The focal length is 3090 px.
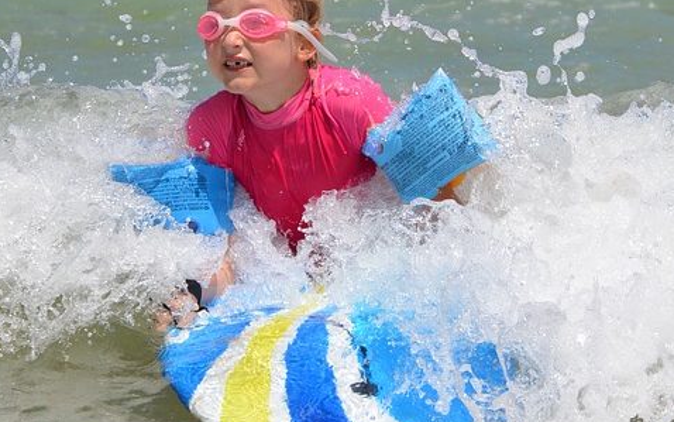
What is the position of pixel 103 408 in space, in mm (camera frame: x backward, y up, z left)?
(-8577, -548, 647)

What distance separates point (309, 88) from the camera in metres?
9.74

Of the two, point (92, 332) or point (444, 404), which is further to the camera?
point (92, 332)

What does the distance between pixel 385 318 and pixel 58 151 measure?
2654 millimetres

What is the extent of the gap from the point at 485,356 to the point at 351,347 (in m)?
0.40

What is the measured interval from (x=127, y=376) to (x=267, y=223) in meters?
1.02

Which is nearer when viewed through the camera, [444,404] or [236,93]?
[444,404]

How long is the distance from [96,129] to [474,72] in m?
4.36

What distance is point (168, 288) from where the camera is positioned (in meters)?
9.72

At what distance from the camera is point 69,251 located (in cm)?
997

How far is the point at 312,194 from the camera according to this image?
9.82m

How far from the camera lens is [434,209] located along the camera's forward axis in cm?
925

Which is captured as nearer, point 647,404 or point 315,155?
point 647,404

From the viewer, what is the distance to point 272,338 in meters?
8.72

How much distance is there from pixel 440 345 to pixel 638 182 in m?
1.62

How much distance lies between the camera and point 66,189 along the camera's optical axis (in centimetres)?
1042

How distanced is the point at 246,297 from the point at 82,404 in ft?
3.47

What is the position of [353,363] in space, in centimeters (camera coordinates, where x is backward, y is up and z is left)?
(-836, -41, -4)

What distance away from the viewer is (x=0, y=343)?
9.43 metres

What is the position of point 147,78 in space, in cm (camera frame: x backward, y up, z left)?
(-1613, 69, 99)

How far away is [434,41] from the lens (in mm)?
16574
